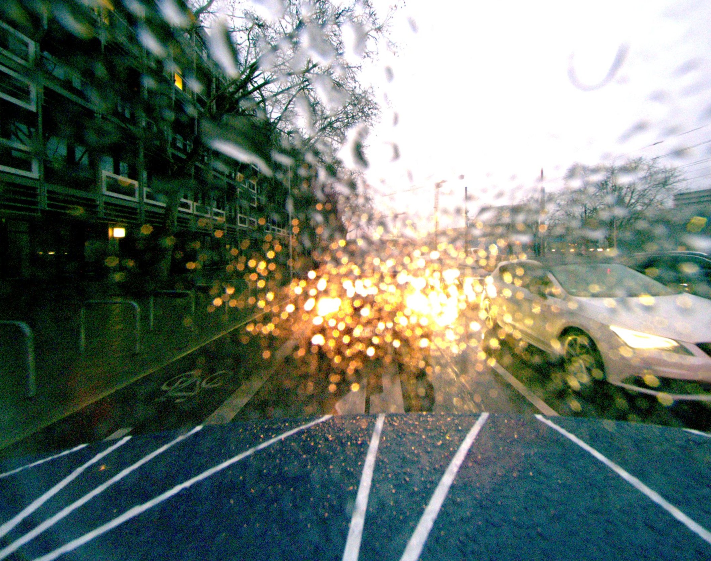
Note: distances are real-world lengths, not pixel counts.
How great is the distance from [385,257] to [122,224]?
58.7 feet

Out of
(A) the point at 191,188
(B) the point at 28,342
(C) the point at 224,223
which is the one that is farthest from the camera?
(C) the point at 224,223

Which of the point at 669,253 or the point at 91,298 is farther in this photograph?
the point at 669,253

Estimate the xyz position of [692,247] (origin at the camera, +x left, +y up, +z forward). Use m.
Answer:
(-44.82, 4.33, 36.21)

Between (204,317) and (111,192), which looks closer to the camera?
(204,317)

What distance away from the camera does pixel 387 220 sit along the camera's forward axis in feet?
206

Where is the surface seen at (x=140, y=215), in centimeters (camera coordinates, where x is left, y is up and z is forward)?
(1147, 360, 1747)

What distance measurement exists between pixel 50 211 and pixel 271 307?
10.0 meters

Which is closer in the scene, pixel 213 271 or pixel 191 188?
pixel 191 188

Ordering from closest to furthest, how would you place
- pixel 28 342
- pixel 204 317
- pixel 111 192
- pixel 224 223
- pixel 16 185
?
pixel 28 342
pixel 204 317
pixel 16 185
pixel 111 192
pixel 224 223

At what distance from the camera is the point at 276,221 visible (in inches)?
1807

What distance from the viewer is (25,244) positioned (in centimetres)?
1670

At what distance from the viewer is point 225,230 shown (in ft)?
90.0

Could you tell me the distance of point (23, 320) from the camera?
8.63 meters

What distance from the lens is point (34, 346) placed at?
634 cm

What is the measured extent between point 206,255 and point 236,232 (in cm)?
603

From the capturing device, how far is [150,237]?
25.2 meters

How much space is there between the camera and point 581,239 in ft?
159

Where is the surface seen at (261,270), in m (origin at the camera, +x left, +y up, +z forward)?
(7.15, 0.84, 24.56)

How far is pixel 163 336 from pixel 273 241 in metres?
34.0

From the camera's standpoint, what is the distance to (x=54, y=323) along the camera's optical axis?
27.4 feet

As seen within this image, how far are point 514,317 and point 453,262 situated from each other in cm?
745

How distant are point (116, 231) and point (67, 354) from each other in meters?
14.8
